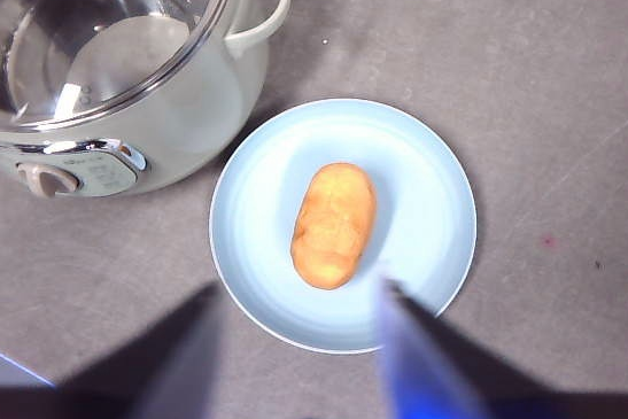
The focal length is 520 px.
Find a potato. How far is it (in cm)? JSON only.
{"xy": [335, 217], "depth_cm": 35.7}
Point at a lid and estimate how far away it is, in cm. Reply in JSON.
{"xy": [62, 14], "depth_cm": 45.2}
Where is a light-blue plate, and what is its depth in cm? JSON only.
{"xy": [423, 238], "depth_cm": 40.1}
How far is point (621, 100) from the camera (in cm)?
42.7
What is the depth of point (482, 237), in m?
0.402
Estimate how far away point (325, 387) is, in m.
0.375
